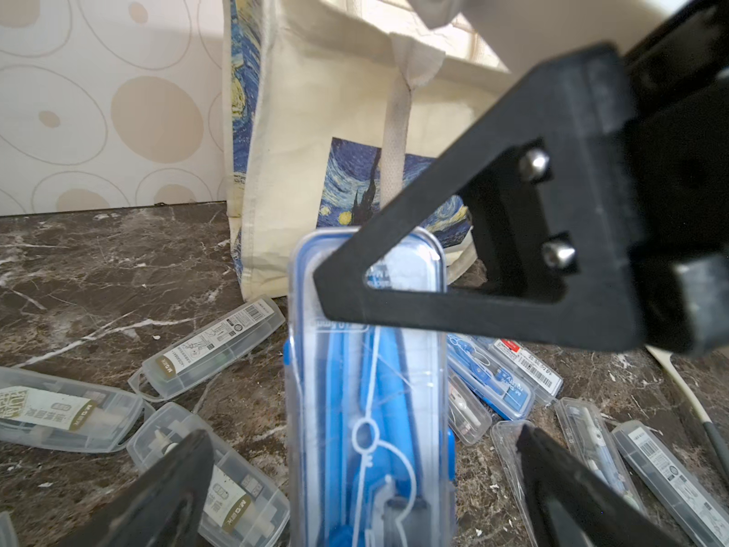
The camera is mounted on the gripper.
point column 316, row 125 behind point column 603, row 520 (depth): 15.8 cm
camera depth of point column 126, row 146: 41.0 cm
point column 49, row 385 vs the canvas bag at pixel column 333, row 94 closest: the canvas bag at pixel column 333, row 94
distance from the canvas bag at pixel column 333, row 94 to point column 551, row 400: 37.0 cm
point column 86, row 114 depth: 37.3 cm
